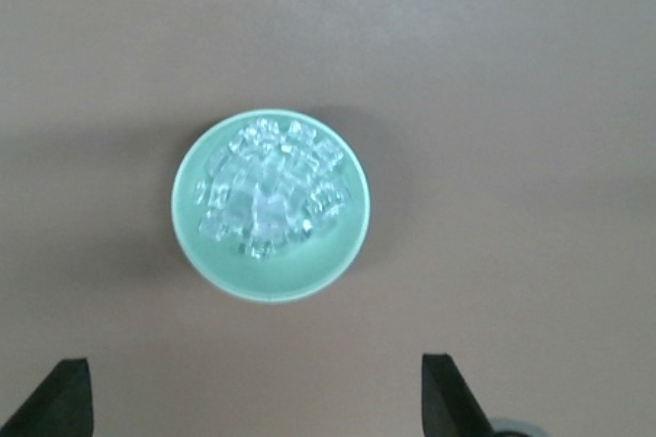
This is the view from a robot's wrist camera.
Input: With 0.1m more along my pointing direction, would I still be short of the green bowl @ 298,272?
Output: yes
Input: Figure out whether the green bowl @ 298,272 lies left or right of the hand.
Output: right
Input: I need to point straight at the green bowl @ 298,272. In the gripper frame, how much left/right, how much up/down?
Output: 0.016m to the right, 0.048m down
